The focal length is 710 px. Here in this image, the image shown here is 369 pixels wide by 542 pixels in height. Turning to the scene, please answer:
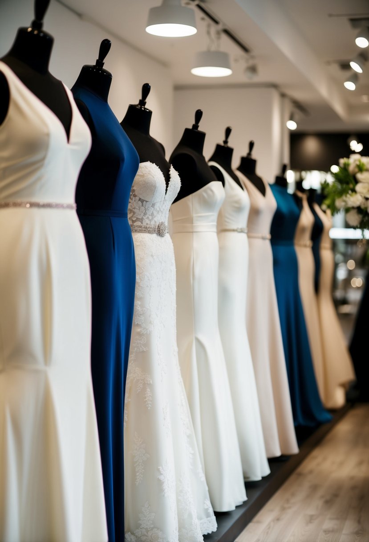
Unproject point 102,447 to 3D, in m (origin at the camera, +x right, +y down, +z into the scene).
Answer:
(-0.28, 0.60, 2.41)

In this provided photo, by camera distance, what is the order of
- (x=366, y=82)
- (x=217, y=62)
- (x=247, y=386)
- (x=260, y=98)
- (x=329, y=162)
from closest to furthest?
(x=247, y=386) → (x=217, y=62) → (x=260, y=98) → (x=366, y=82) → (x=329, y=162)

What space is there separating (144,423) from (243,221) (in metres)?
1.63

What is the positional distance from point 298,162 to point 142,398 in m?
7.25

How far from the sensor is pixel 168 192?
2.96 m

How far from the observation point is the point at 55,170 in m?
2.06

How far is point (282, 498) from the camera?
167 inches

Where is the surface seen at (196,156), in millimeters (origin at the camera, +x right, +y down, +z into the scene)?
(61, -558, 3436)

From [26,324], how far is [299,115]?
6.72m

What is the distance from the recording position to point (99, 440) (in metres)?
2.42

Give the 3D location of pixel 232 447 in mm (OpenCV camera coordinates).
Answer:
(239, 883, 3541)

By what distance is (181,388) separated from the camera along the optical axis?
120 inches

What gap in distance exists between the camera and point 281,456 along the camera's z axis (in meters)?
4.59

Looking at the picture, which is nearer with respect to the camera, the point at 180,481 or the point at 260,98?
the point at 180,481

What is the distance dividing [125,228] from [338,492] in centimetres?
273

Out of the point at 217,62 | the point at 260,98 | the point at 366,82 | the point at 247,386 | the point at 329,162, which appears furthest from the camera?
the point at 329,162

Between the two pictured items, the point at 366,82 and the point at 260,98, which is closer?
the point at 260,98

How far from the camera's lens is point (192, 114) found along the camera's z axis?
261 inches

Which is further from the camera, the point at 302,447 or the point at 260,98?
the point at 260,98

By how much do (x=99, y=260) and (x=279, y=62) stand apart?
389cm

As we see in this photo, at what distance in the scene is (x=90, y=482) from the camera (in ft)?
7.16

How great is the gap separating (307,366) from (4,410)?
375cm

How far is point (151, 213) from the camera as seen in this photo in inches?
112
